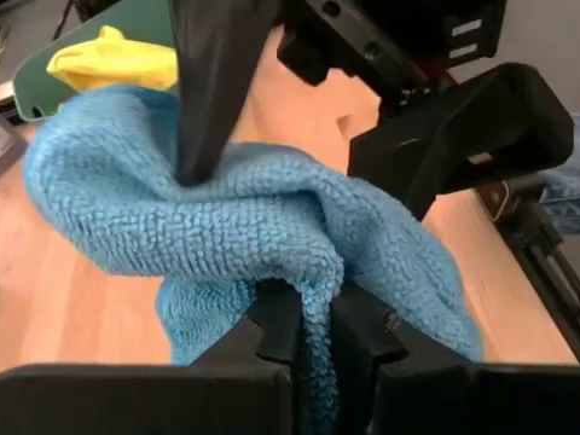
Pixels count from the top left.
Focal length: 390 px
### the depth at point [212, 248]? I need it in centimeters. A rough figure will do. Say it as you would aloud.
nine centimetres

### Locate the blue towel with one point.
[317, 301]

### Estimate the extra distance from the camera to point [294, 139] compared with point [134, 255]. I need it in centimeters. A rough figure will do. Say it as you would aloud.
thirty-eight centimetres

